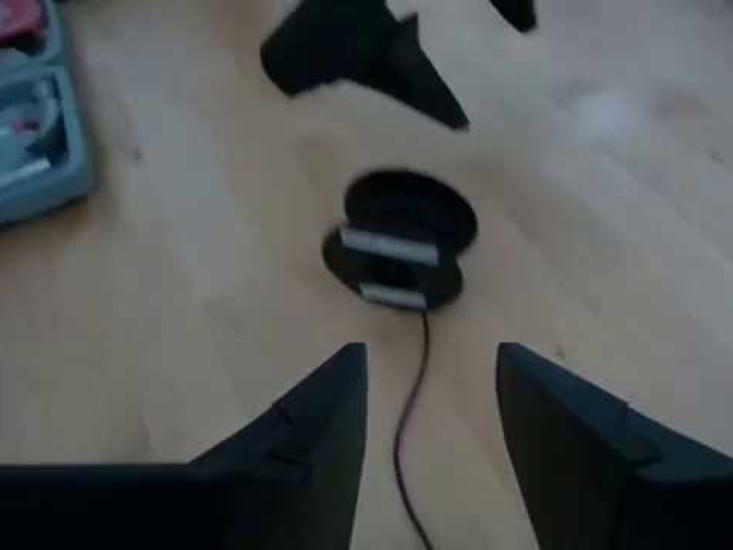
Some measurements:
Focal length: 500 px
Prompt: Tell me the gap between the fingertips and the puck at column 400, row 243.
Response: Close to 5.0 in.

